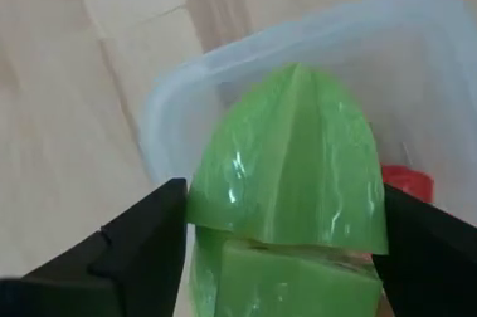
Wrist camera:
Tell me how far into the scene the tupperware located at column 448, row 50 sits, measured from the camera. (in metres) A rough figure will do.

Approx. 0.19 m

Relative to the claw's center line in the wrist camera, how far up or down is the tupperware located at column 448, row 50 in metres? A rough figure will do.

Up: 0.03 m

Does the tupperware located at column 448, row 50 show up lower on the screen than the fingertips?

No

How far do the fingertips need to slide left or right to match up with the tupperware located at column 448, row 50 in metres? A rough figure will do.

Right: 0.08 m

